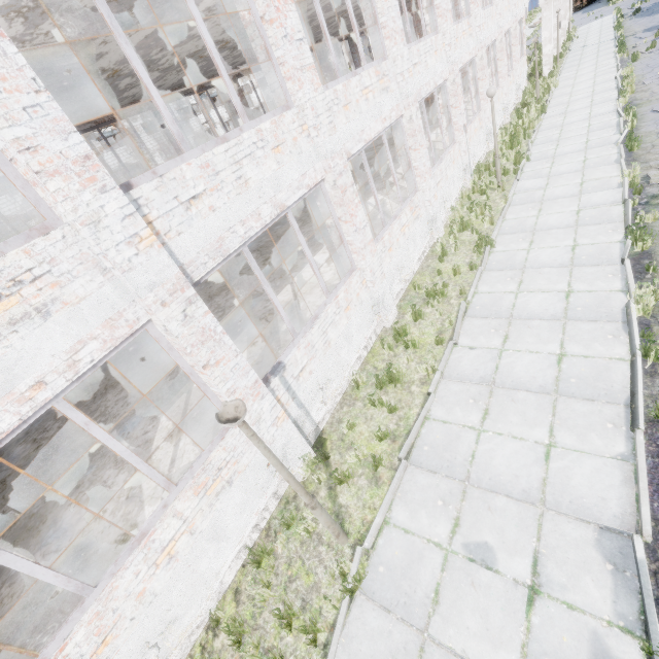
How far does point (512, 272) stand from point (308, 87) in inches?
257

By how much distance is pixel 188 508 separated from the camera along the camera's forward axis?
15.5 ft

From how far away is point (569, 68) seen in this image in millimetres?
23469

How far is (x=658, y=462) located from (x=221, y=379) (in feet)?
20.0

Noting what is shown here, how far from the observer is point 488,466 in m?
5.22

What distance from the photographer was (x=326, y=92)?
6609mm

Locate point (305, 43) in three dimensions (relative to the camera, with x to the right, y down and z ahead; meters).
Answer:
(-0.42, -5.01, 5.78)

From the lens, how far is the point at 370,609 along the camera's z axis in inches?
174

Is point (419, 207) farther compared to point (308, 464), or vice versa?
point (419, 207)

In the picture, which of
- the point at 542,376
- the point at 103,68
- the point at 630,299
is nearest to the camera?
the point at 542,376

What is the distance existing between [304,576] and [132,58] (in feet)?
24.2

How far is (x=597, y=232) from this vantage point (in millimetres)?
8586

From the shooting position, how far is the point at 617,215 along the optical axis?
346 inches

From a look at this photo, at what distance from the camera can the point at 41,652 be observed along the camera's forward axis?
11.8 ft

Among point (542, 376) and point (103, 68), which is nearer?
point (542, 376)

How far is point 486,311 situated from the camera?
26.0ft

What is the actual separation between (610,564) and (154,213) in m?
6.94

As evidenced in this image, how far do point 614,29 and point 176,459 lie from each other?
1722 inches

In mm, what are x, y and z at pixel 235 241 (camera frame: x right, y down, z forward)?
(-1458, -1362, 5098)

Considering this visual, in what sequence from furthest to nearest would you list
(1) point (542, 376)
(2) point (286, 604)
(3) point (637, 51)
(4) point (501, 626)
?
1. (3) point (637, 51)
2. (1) point (542, 376)
3. (2) point (286, 604)
4. (4) point (501, 626)

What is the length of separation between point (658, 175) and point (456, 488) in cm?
1095

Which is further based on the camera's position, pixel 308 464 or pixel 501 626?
pixel 308 464

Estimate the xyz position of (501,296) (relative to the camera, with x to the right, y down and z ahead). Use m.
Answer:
(4.25, -0.82, 8.12)
